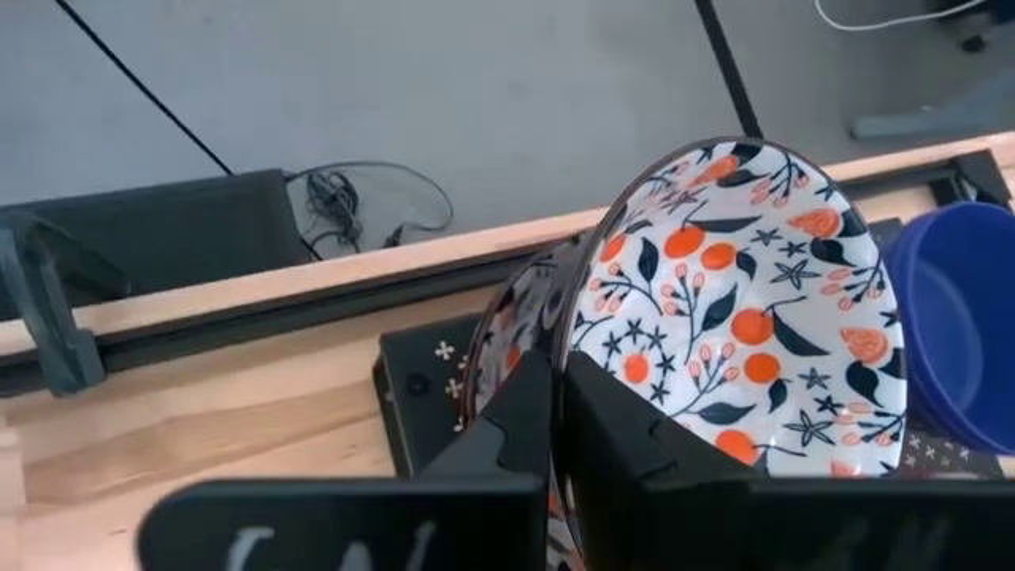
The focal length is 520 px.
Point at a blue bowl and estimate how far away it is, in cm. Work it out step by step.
Location: (949, 259)
Endpoints: (950, 206), (950, 435)
Size in pixels = 435 - 206 = 229 px
Physical size ≈ 11.1 cm
Depth = focal length · physical size / size in pixels = 520 · 11.1 / 229 = 25.2 cm
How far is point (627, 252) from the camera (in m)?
0.153
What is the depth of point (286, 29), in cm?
122.7
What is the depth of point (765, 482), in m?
0.036
